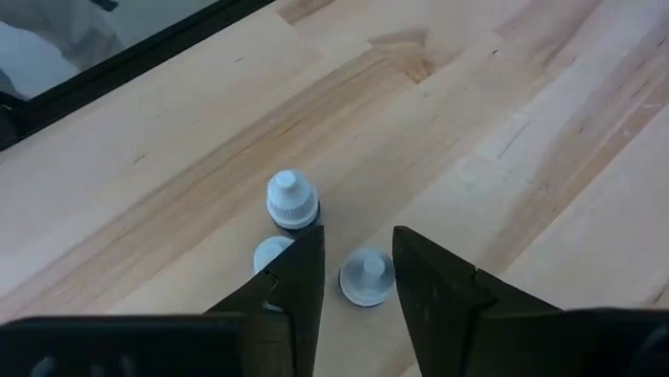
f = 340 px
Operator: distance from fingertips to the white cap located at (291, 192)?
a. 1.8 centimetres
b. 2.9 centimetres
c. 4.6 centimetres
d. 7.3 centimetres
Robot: b. 2.9 centimetres
